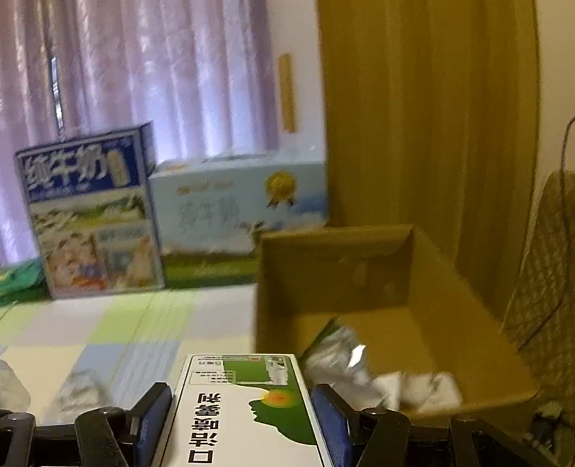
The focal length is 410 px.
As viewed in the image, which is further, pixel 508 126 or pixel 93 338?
pixel 508 126

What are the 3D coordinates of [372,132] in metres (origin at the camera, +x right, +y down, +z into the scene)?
(0.158, -0.188, 0.744)

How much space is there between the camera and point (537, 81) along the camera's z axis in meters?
0.742

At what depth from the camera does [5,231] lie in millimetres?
1464

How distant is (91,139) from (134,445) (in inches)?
22.74

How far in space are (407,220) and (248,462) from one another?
0.767 metres

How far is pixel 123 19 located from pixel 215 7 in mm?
347

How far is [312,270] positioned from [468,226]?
0.470 metres

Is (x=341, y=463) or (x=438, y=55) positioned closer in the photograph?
(x=341, y=463)

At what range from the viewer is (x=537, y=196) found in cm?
81.2

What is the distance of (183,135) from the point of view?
147.7cm

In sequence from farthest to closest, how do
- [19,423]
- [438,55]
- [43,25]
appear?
[43,25] → [438,55] → [19,423]

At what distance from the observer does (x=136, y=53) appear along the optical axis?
1371 millimetres

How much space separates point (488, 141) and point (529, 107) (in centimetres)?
14.1

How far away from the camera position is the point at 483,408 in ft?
0.767

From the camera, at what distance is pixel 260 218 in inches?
24.90

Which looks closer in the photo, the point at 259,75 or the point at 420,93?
the point at 420,93

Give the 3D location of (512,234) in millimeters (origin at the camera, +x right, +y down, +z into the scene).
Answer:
(524, -15, 862)

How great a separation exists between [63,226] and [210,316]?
287 millimetres

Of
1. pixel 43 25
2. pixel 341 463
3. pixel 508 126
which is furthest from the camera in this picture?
pixel 43 25

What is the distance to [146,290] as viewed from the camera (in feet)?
2.167

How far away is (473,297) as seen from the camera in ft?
1.183

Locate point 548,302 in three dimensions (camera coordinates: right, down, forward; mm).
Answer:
(524, 115, 696)
